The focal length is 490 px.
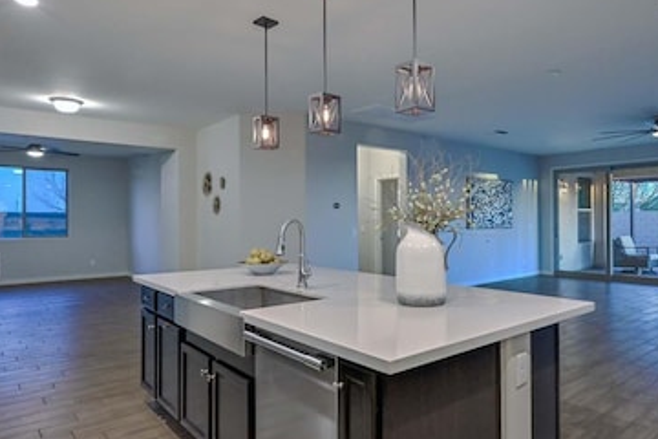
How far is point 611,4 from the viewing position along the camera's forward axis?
9.98 ft

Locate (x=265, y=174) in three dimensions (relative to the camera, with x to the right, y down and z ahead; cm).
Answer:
(-80, -60, 678)

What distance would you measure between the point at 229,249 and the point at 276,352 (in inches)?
203

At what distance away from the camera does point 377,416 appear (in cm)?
151

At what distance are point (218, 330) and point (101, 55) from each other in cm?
329

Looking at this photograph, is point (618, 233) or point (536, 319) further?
point (618, 233)

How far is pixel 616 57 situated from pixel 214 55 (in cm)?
357

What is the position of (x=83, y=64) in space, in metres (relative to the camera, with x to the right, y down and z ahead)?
(-2.26, -1.45, 4.92)

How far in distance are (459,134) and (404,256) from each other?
20.8 ft

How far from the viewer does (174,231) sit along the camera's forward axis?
331 inches

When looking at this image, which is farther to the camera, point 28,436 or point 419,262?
point 28,436

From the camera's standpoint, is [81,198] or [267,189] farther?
[81,198]

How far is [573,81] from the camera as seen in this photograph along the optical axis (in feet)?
15.7

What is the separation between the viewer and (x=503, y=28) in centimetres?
354

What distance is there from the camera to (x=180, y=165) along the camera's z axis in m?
8.26

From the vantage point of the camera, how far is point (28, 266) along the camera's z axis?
1013 cm

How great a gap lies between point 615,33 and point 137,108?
5.75 m

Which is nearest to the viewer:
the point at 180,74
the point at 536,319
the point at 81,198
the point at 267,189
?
the point at 536,319

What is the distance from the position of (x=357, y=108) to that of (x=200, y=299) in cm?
434

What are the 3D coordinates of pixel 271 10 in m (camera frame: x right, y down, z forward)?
(-0.37, -1.44, 3.44)

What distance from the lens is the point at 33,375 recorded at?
4.33 meters

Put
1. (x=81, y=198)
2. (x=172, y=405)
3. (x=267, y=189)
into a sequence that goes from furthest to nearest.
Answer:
(x=81, y=198) > (x=267, y=189) > (x=172, y=405)

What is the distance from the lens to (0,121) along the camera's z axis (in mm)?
6968
